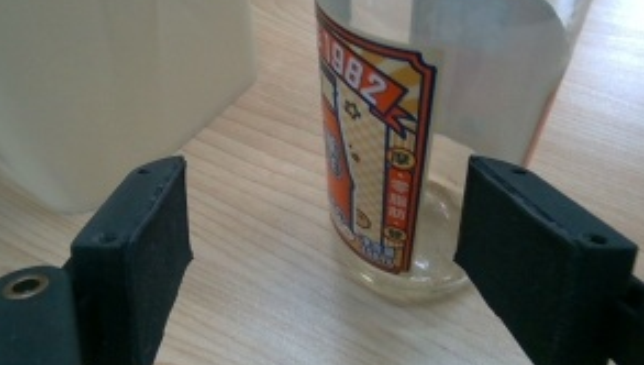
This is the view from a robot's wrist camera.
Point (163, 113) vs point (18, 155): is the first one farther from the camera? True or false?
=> True.
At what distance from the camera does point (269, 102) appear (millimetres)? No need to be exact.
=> 254
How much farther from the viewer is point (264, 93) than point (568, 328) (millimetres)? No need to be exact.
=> 185
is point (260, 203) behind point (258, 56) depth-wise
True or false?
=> False.
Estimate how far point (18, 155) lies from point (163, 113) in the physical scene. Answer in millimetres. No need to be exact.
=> 63
